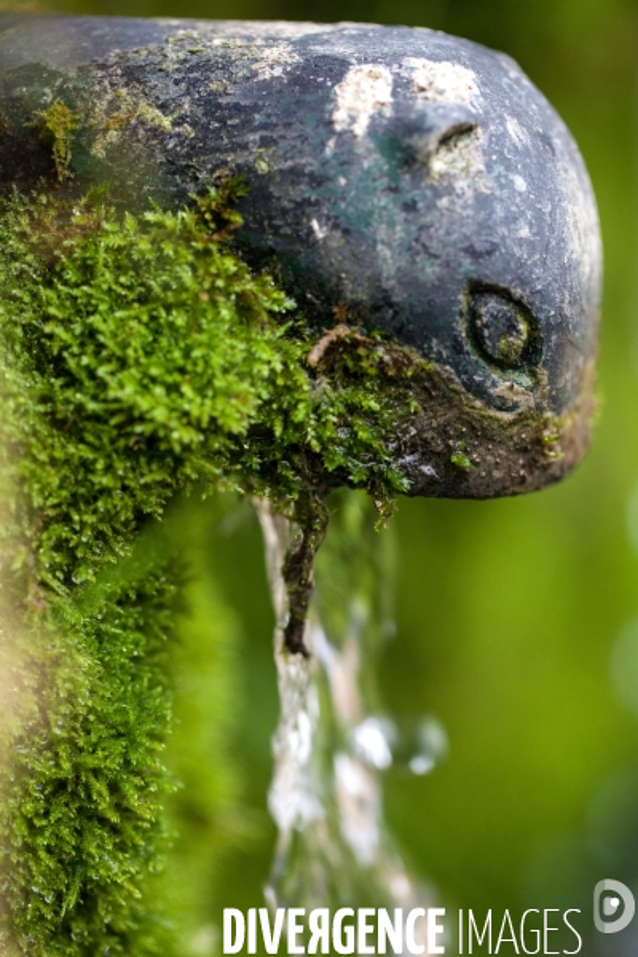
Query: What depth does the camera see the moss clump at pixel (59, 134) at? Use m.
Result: 0.181 m, roughly.
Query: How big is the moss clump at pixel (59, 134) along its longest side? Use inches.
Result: Probably 0.4 in.
